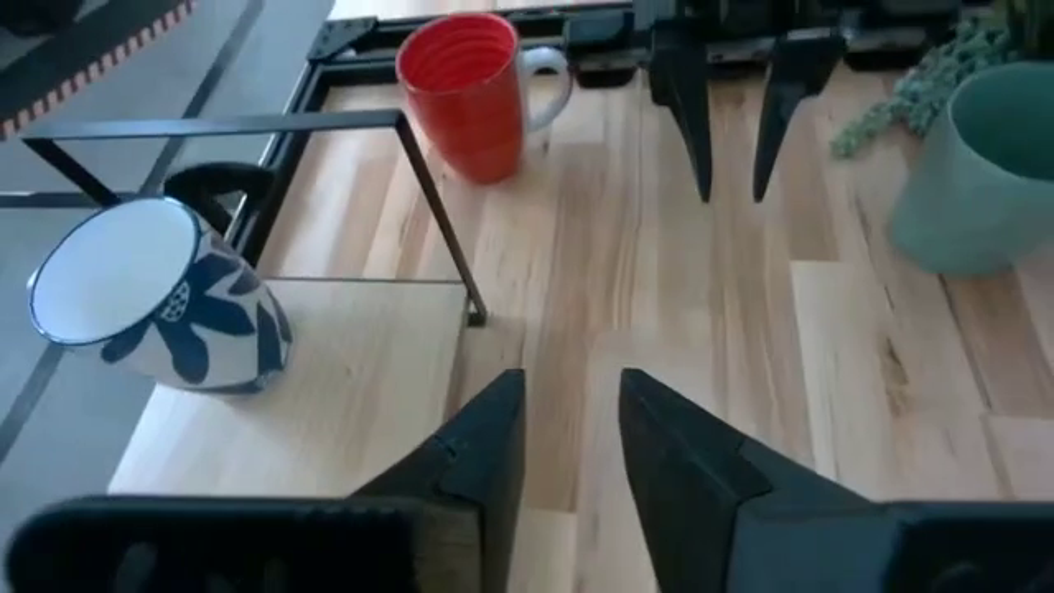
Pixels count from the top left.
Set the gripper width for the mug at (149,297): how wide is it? 7.9 centimeters.
